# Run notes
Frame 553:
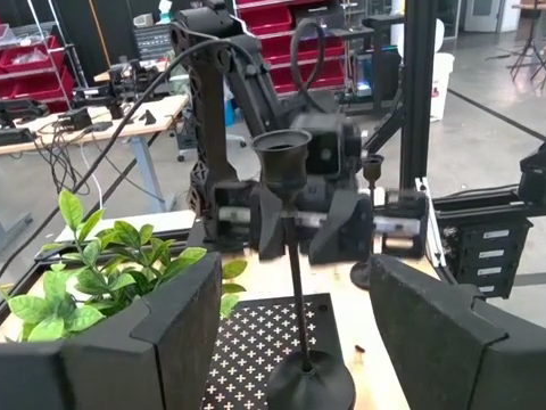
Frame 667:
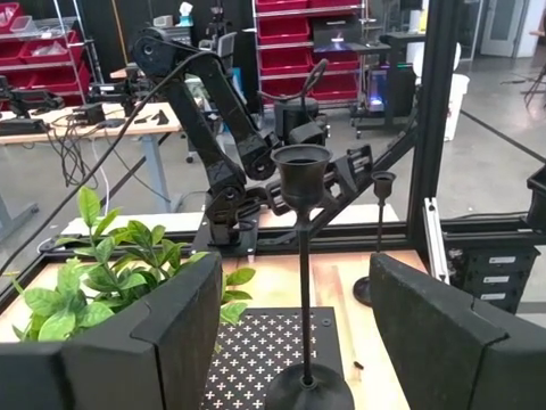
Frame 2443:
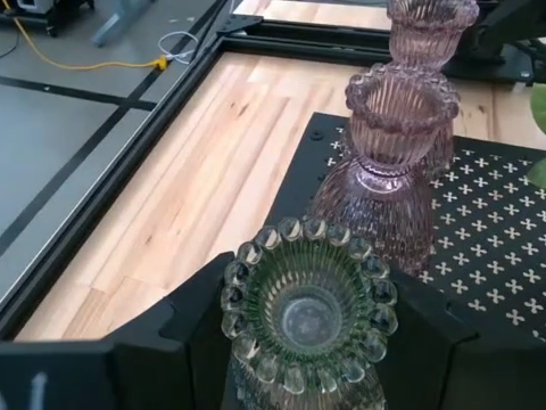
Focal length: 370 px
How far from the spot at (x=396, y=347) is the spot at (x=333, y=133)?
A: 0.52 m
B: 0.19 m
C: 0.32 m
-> B
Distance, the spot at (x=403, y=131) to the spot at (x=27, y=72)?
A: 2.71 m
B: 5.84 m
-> A
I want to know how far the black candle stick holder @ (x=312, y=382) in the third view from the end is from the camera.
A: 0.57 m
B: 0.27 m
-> B
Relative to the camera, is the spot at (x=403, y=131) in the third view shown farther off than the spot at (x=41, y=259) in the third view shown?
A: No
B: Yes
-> A
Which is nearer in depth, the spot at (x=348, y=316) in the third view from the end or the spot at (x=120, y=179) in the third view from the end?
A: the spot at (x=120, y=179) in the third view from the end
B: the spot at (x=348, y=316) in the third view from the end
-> B
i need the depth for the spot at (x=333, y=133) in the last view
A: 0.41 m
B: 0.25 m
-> B
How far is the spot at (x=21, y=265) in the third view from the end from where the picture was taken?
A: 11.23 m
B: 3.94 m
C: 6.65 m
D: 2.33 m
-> D
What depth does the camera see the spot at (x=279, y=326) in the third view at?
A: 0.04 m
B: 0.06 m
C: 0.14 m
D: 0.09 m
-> D
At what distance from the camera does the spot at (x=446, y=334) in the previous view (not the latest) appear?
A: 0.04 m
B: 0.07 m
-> B
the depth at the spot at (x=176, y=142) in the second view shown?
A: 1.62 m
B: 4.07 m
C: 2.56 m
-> B
